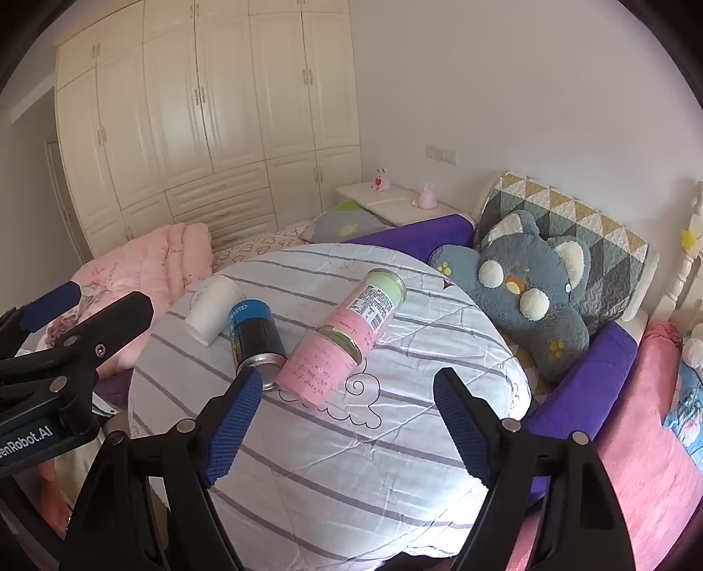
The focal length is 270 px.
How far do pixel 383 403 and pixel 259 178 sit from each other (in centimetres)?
196.7

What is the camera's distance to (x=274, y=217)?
6.669 feet

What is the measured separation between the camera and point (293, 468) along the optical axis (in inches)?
8.83

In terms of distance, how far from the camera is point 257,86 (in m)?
1.392

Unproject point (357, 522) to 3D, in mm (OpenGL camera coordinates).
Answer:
(10, -194, -178)

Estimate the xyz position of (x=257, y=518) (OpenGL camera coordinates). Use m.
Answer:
(-0.082, -0.200, -0.180)

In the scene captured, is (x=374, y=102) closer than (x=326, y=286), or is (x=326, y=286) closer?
(x=326, y=286)

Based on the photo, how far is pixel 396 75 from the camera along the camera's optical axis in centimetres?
124.4

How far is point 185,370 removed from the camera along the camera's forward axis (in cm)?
32.6

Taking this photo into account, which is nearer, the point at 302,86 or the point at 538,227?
the point at 538,227

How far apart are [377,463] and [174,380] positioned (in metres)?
0.285

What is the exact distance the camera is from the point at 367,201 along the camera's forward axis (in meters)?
1.525

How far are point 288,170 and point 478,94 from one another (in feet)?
4.778

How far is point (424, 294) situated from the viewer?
0.419 m

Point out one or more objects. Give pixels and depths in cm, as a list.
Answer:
- pink bottle [342,338]: 28.4 cm
- white cup [211,314]: 35.3 cm
- grey plush toy [523,289]: 67.2 cm

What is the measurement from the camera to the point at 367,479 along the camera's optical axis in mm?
212

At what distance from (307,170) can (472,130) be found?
1.313 m

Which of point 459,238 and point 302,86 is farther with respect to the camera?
point 302,86
